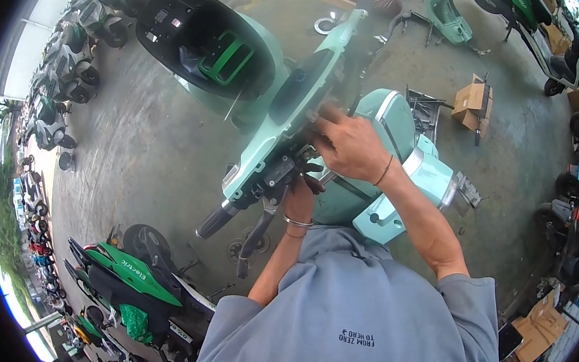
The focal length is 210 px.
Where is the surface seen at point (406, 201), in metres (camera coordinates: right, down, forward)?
(0.173, 0.033, 0.279)

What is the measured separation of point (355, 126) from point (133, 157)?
212.3cm

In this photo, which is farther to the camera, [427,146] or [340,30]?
[427,146]

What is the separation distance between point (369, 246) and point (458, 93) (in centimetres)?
147.2

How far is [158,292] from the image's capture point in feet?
3.32

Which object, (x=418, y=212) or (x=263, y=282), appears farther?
(x=263, y=282)

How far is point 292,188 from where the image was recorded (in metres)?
0.37

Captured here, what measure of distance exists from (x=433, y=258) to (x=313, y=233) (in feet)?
1.00

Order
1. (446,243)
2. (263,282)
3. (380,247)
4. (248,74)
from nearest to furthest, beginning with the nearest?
(446,243) → (263,282) → (380,247) → (248,74)

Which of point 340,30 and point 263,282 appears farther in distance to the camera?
point 263,282

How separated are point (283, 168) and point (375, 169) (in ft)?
0.43

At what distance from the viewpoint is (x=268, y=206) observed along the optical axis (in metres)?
0.34

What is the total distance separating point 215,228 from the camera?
0.38 metres

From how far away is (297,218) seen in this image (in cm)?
37.6

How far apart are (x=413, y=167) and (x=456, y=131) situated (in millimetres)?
1202

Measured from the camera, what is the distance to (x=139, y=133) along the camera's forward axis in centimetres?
159.4

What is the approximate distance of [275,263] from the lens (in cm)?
39.9

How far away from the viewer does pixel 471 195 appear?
46.61 inches

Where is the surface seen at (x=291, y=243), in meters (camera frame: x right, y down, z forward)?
(0.003, 0.118, 0.389)

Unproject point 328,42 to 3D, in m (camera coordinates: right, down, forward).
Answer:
(0.063, -0.235, 0.298)

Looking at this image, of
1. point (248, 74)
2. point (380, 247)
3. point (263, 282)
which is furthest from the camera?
point (248, 74)

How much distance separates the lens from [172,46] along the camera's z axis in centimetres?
53.4

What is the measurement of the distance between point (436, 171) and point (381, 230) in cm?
22.2
